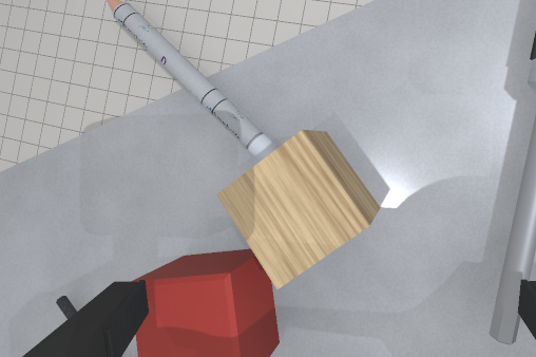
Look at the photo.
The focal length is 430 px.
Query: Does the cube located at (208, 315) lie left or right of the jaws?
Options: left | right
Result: left
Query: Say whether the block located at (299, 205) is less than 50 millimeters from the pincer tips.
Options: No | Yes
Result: Yes
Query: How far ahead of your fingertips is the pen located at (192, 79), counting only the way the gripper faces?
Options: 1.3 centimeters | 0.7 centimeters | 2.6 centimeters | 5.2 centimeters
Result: 5.2 centimeters
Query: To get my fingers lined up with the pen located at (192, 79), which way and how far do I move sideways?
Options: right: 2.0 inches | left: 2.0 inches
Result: left: 2.0 inches
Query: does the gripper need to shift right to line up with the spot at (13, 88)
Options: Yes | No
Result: No
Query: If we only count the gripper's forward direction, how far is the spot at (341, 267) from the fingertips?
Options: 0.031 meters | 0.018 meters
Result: 0.031 meters
